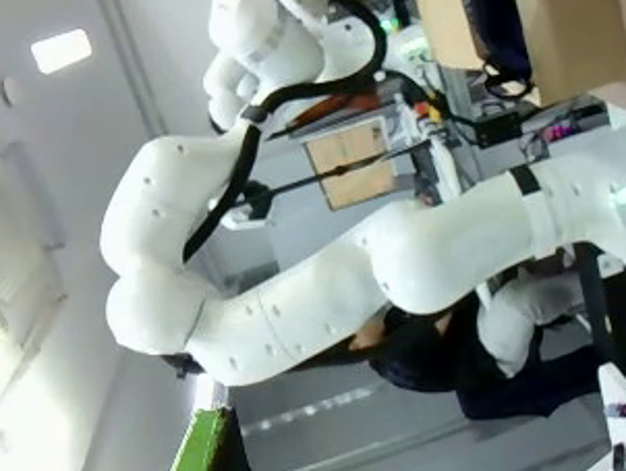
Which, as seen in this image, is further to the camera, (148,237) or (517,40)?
(148,237)

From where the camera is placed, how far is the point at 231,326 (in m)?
0.910

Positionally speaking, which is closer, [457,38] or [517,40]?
[517,40]

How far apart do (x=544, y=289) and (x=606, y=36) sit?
236.7cm

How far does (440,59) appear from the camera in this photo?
2.989ft

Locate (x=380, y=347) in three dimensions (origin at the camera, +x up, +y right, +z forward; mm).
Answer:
(-442, 261, 2954)

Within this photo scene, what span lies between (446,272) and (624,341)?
167.8 centimetres

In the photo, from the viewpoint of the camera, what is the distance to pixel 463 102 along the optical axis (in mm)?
2387

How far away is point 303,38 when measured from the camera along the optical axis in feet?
3.406

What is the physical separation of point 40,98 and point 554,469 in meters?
3.420

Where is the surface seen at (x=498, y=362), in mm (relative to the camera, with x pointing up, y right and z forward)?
(-509, 735, 2933)

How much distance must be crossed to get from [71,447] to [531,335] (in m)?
1.941

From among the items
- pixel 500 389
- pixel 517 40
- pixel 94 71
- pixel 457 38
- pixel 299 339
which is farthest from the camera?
pixel 94 71

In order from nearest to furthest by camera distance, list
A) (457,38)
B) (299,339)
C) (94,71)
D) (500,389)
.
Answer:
(457,38) → (299,339) → (500,389) → (94,71)

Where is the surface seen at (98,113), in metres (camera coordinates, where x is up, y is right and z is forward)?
(0.826, -1.483, 5.018)

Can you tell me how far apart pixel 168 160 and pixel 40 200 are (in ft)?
9.177

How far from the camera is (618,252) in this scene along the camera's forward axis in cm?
88.7

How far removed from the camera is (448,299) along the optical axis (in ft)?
2.835

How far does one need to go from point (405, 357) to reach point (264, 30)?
216.0 cm

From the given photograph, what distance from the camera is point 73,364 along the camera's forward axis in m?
3.339

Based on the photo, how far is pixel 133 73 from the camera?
631.2cm

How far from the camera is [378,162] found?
3196 millimetres

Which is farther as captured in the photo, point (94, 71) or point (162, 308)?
point (94, 71)
